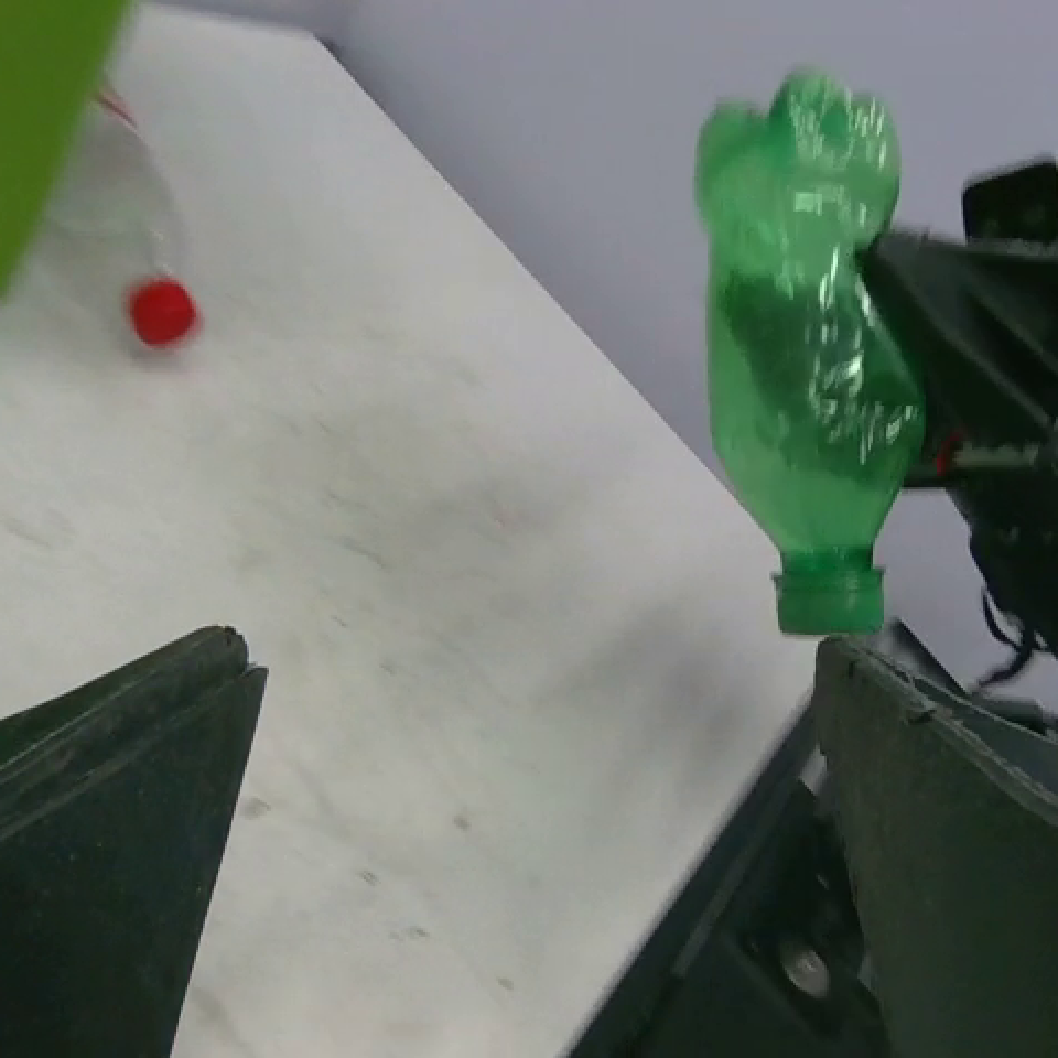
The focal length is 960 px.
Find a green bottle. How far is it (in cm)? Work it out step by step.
Location: (816, 395)
Edge pixels: (709, 365), (895, 346)
Size in the image = √((895 - 709)² + (365 - 346)²) = 187 px
Physical size ≈ 5.1 cm
Distance = focal length × physical size / size in the image = 960 × 5.1 / 187 = 26.2 cm
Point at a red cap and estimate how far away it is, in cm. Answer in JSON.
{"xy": [159, 307], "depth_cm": 45.5}
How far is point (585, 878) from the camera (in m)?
0.451
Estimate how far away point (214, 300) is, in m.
0.545
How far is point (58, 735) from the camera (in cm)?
9.7
